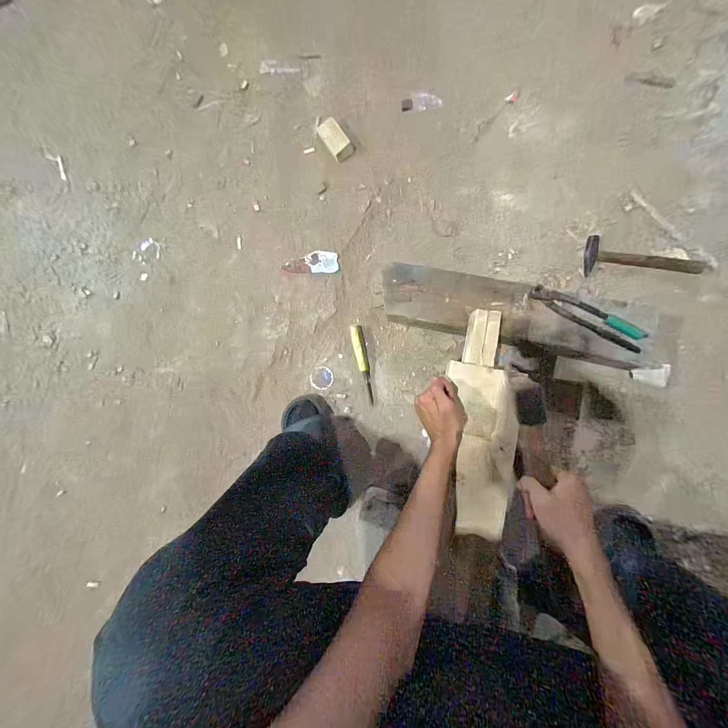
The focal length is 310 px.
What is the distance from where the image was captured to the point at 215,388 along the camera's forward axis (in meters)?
0.782

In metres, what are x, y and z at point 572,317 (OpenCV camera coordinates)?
(0.402, -0.091, 0.603)

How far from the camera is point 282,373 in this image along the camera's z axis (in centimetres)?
74.9

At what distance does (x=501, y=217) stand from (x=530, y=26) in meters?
0.500

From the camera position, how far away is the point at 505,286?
61.9 cm

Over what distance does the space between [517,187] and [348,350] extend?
21.58 inches

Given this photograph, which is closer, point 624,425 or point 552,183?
point 624,425

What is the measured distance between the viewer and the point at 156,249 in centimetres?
82.3

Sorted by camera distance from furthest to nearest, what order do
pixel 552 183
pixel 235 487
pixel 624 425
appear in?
pixel 552 183
pixel 624 425
pixel 235 487

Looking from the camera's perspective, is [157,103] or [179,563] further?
[157,103]

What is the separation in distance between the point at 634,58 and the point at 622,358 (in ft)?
2.443

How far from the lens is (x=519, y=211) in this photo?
72.3 cm

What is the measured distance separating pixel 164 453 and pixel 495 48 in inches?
50.75

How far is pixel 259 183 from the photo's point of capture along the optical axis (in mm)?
799

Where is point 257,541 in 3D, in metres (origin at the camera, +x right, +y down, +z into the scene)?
(-0.123, 0.204, 0.360)

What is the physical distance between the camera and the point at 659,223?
0.688 metres

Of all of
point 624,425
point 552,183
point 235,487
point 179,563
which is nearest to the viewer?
point 179,563

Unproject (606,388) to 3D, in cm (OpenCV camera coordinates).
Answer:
(49.9, 5.1, 64.3)

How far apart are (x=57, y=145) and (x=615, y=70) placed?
144.6 cm

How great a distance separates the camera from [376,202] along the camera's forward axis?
0.765 metres

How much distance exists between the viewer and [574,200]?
2.333ft

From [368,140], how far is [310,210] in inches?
8.65

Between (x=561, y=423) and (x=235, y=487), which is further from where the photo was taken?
(x=561, y=423)
